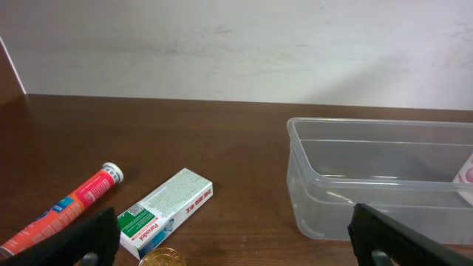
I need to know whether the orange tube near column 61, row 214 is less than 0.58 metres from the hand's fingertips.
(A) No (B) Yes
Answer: B
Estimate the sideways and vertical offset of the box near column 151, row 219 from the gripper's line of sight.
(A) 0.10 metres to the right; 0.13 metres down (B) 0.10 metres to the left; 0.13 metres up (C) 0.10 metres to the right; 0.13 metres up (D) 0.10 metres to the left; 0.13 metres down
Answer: D
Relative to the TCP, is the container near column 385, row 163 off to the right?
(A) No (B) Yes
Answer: B
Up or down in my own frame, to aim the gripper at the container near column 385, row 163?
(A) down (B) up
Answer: A
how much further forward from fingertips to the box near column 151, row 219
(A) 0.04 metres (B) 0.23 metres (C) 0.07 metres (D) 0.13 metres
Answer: D
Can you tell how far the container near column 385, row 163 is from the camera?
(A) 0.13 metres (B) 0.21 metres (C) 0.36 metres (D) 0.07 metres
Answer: C
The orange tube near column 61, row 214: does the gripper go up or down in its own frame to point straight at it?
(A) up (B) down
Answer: B
